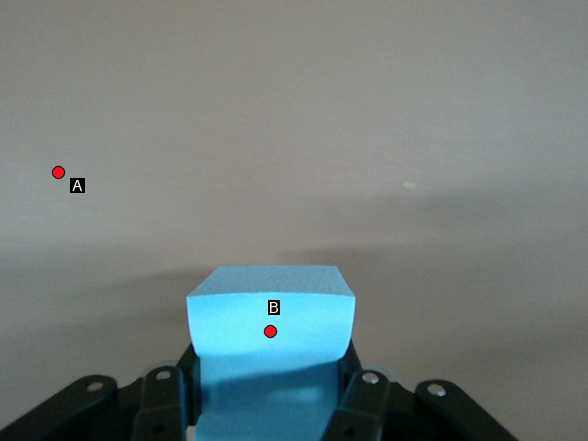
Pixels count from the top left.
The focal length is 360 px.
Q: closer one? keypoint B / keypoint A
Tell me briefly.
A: Checking keypoint B against keypoint A, the one with less depth is keypoint B.
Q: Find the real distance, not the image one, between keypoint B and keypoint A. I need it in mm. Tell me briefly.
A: Between keypoint B and keypoint A, the distance is 223 millimetres.
